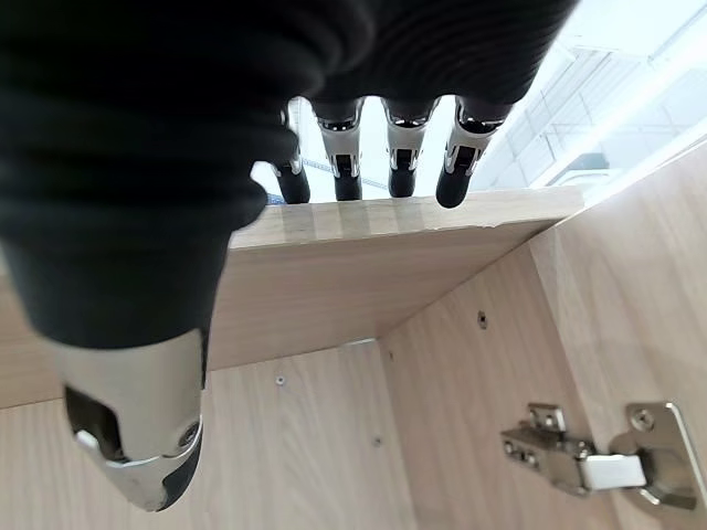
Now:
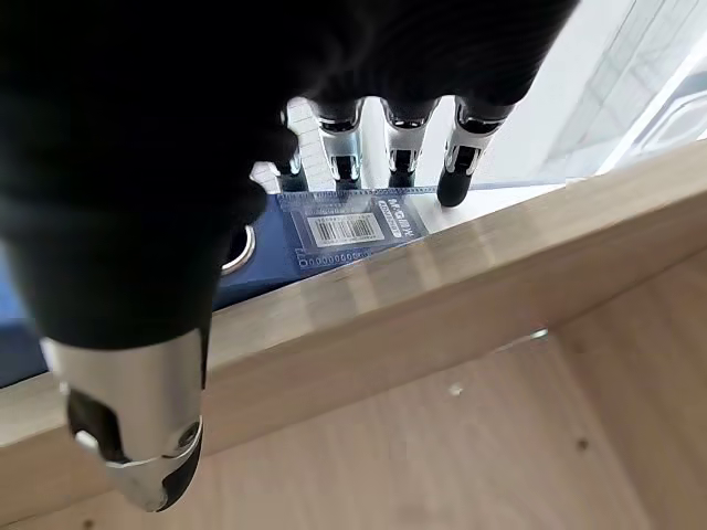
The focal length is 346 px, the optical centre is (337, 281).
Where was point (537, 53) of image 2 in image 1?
on the gripper
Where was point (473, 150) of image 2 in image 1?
on the gripper
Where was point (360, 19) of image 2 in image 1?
on the gripper
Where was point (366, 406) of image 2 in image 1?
hidden
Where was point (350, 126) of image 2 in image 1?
on the gripper
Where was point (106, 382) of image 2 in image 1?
on the gripper
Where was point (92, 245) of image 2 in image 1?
on the gripper
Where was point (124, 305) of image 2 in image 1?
on the gripper
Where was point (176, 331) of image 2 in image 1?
on the gripper
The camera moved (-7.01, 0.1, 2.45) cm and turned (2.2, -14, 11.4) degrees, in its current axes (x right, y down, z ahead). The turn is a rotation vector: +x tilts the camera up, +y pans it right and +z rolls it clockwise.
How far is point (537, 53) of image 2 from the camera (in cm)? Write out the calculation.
In image 1: it moves with the camera, so can't triangulate
Depth by eye ≈ 7.0 cm
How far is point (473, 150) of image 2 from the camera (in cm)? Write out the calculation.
In image 1: it moves with the camera, so can't triangulate
Depth by eye ≈ 12.8 cm
